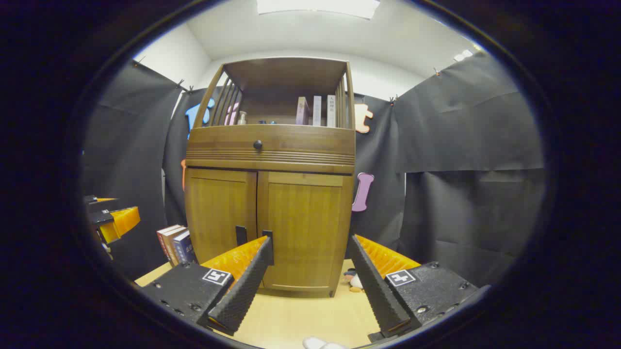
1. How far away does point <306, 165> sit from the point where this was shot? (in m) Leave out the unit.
0.434
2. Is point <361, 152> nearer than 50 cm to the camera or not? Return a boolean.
false
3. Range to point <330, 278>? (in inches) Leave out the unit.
17.5
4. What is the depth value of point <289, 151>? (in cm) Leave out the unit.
43.3
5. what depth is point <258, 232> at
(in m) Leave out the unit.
0.431
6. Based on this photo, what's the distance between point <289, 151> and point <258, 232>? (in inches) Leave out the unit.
11.7
